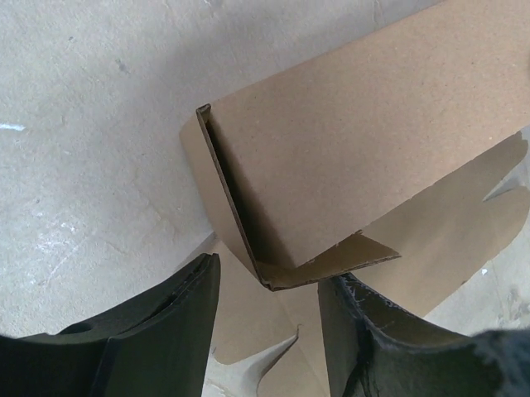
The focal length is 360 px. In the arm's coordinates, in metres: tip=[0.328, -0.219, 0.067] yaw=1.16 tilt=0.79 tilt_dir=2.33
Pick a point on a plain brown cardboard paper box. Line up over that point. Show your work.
Plain brown cardboard paper box: at (338, 136)
Going straight down, the gripper lands at: (236, 236)
Gap right in the image ~ 0.004 m
Gap up in the image ~ 0.049 m
Image right, in the arm's axes = (cos(yaw), sin(yaw)) = (cos(1.16), sin(1.16)) = (0.399, 0.917)
Image up, in the arm's axes = (-sin(yaw), cos(yaw)) = (-0.917, 0.399)
Move = gap right * image right + gap up * image up = 0.004 * (0.399, 0.917) + 0.049 * (-0.917, 0.399) = (-0.043, 0.023) m
Target = tip + move = (0.328, -0.219) + (-0.043, 0.023) = (0.285, -0.196) m
Length of the move = sqrt((-0.043)**2 + 0.023**2) = 0.049 m
Lined up before the move (within 0.02 m)? 0.049 >= 0.02, so no
